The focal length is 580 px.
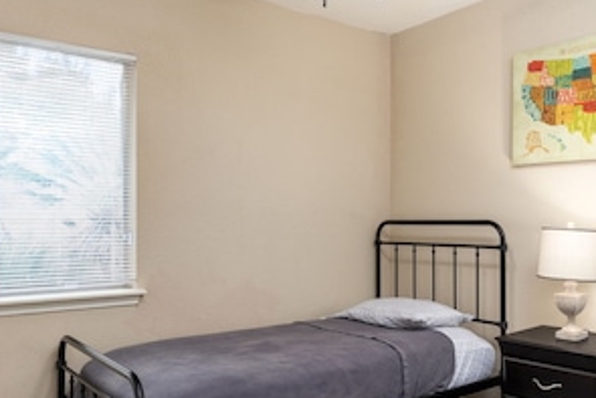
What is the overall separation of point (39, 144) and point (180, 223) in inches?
31.4

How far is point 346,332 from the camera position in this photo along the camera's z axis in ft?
10.4

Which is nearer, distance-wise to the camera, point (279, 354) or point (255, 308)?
point (279, 354)

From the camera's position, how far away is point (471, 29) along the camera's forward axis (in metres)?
3.61

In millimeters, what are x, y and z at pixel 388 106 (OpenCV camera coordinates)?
(679, -668, 4243)

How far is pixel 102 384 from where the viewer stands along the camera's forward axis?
96.4 inches

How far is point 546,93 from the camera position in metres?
3.12

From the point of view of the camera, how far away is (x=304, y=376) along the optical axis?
2486 mm

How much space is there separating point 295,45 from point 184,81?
83cm

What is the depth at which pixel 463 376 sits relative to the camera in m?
2.95

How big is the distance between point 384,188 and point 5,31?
2.47 metres

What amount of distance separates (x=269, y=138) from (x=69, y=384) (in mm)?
1767

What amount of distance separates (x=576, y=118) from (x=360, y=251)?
66.8 inches

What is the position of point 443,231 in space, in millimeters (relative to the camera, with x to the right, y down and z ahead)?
(974, 219, 3771)

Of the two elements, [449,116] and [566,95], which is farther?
[449,116]

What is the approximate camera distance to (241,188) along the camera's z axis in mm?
3560

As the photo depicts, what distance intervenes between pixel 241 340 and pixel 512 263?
1628 millimetres

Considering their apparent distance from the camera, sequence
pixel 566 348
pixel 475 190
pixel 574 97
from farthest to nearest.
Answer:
1. pixel 475 190
2. pixel 574 97
3. pixel 566 348

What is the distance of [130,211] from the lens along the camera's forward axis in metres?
3.19

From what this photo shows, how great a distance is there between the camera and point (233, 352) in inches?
109

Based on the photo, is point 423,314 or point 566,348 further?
point 423,314

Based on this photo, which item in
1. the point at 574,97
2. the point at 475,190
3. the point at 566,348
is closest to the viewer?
the point at 566,348

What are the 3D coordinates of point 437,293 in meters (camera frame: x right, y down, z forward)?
(0.94, 0.64, 3.79)
